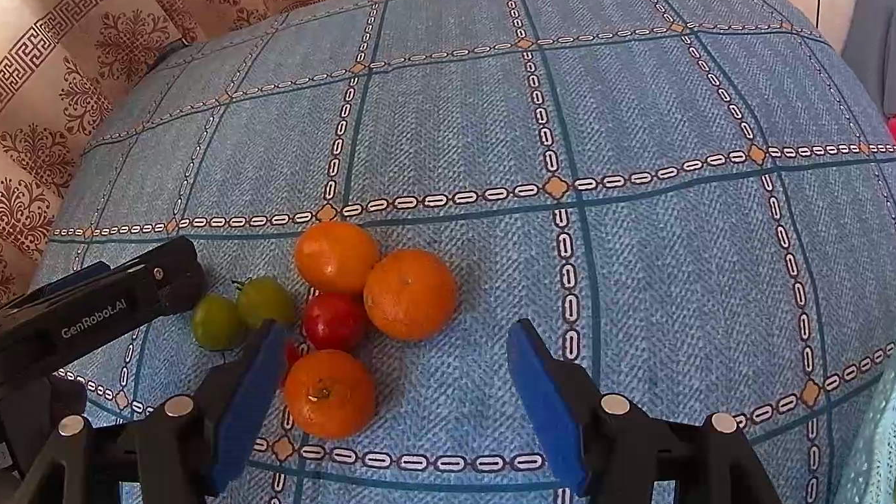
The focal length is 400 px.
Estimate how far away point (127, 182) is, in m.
0.308
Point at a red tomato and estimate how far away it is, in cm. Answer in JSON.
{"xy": [334, 319], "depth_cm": 17.0}
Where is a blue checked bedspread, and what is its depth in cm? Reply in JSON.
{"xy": [638, 157], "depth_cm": 18.4}
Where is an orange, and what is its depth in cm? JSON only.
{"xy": [410, 292], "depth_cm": 15.8}
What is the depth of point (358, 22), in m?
0.337
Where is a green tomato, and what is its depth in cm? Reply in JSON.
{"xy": [219, 328], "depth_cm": 18.5}
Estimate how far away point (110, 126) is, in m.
0.387
